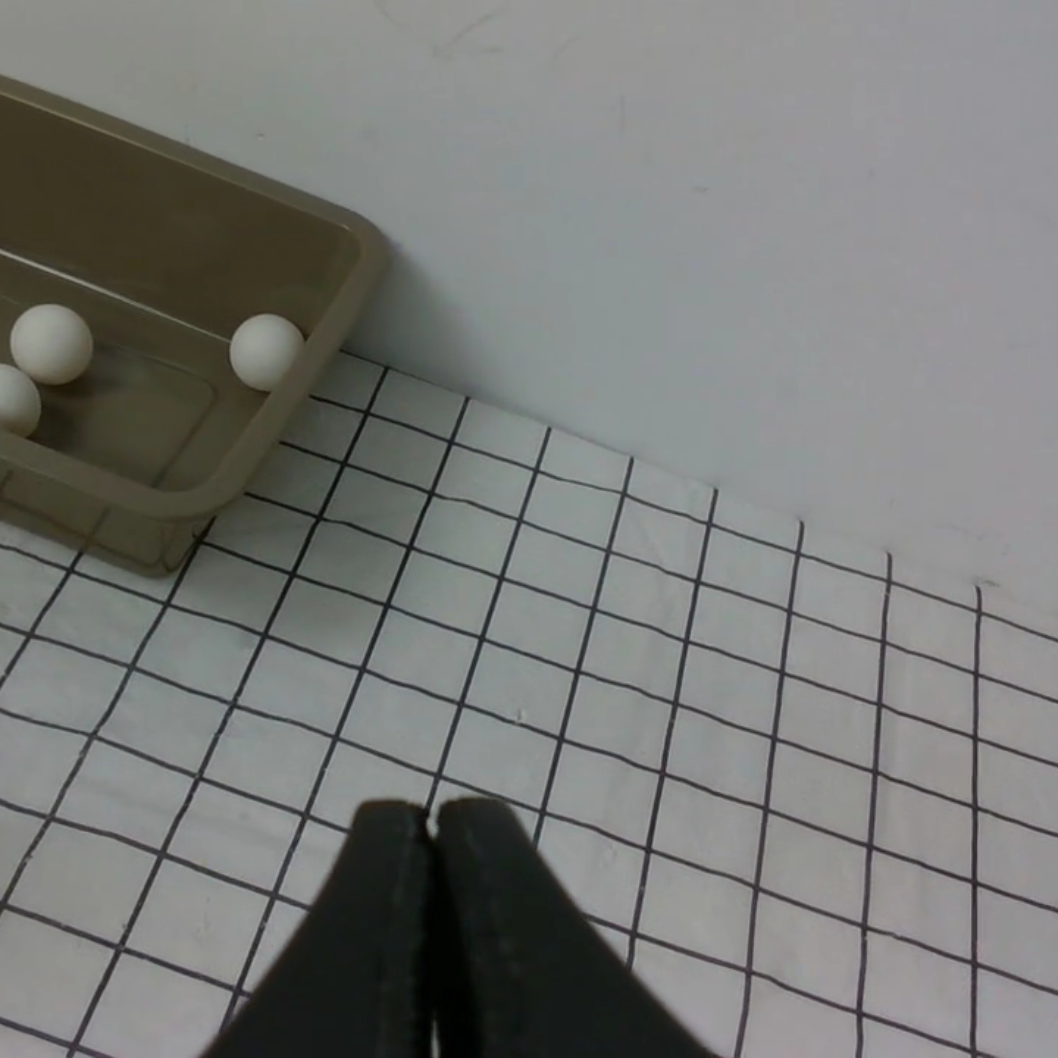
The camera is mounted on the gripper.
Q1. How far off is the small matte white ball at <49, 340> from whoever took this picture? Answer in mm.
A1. 659

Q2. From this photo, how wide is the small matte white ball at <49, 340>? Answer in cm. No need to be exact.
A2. 4

